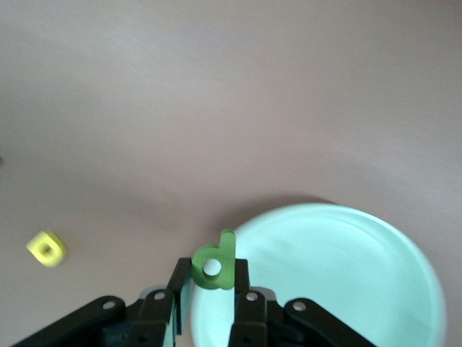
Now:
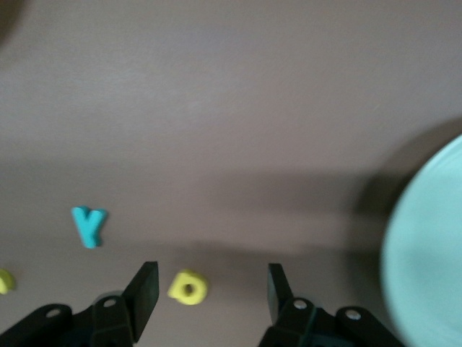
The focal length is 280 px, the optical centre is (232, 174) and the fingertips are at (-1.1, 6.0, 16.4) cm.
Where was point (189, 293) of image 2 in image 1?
[46, 253]
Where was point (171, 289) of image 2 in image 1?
[30, 243]
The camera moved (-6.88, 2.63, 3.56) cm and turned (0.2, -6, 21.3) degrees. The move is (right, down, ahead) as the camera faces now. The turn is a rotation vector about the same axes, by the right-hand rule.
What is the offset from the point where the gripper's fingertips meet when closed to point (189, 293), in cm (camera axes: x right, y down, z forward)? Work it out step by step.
Same point in image 1: (46, 253)
Lens distortion: small
With the camera's turn undone = (46, 253) rotated by (-0.2, 6, -21.3) degrees = (123, 303)
Parallax in x = 123 - 189 = -66 px
Pixels from centre = 123 - 232 = -109 px
Depth = (focal length * move right - pixels from centre * move ahead) / parallax = (280 * (-6.88) - (-109) * 3.56) / (-66) = (-1926.4 - (-388.04)) / (-66) = -1538.36 / (-66) = 23.3 cm
Right of the camera = (x - centre x) * depth / focal length = (189 - 232) * 23.3 / 280 = -3.6 cm
Down from the camera = (y - centre y) * depth / focal length = (293 - 174) * 23.3 / 280 = 9.9 cm
Offset = (right, down, depth) - fingertips = (-3.6, 9.9, 23.3) - (-1.1, 6.0, 16.4) = (-2.5, 3.9, 6.9) cm
Would closing now pinch that exact spot? no
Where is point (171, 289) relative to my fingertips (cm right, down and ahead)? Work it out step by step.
Same point in image 1: (30, 243)
Lens distortion: small
With the camera's turn undone = (30, 243) rotated by (-0.2, 6, -21.3) degrees = (106, 299)
Parallax in x = 106 - 171 = -65 px
Pixels from centre = 106 - 232 = -126 px
Depth = (focal length * move right - pixels from centre * move ahead) / parallax = (280 * (-6.88) - (-126) * 3.56) / (-65) = (-1926.4 - (-448.56)) / (-65) = -1477.84 / (-65) = 22.7 cm
Right of the camera = (x - centre x) * depth / focal length = (171 - 232) * 22.7 / 280 = -4.9 cm
Down from the camera = (y - centre y) * depth / focal length = (289 - 174) * 22.7 / 280 = 9.3 cm
Offset = (right, down, depth) - fingertips = (-4.9, 9.3, 22.7) - (-1.1, 6.0, 16.4) = (-3.8, 3.3, 6.3) cm
Would closing now pinch that exact spot? no
